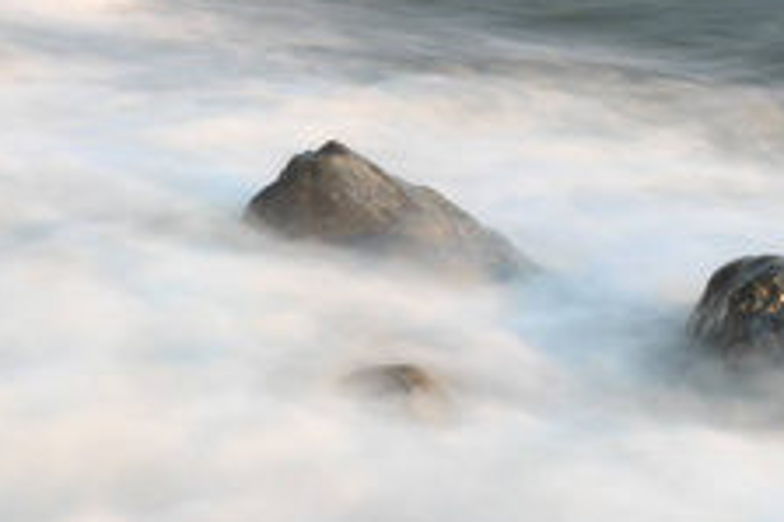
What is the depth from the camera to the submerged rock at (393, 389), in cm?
392.6
